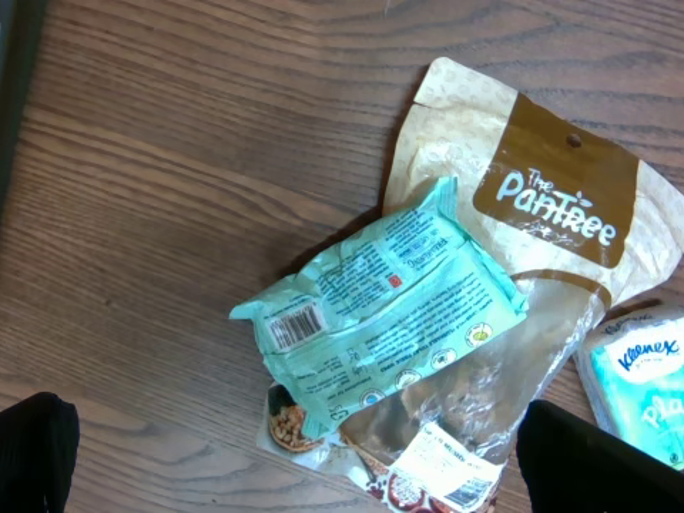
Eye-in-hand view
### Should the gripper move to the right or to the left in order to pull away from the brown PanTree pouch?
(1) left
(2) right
(1)

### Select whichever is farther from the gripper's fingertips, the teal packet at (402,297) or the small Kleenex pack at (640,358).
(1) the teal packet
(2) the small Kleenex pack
(2)

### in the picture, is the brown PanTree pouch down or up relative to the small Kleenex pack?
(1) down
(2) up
(2)

